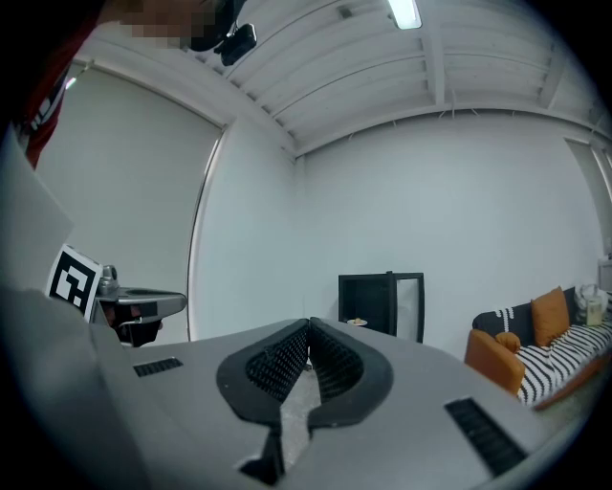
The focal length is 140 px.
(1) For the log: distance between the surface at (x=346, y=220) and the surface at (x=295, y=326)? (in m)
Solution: It's about 1.542 m.
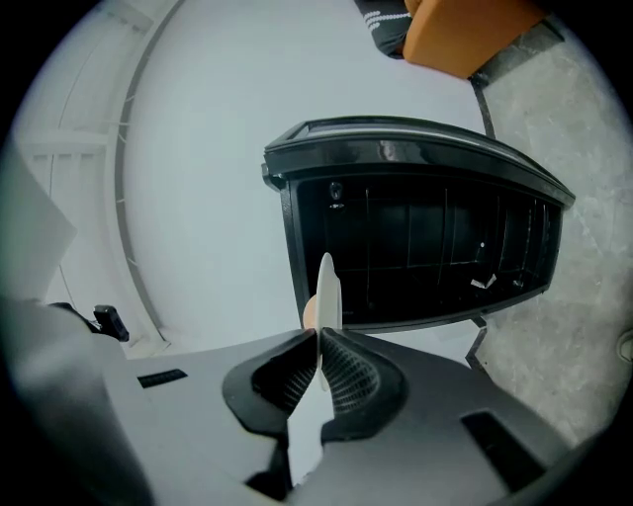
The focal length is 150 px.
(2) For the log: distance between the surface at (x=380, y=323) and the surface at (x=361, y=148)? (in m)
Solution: It's about 0.369 m.
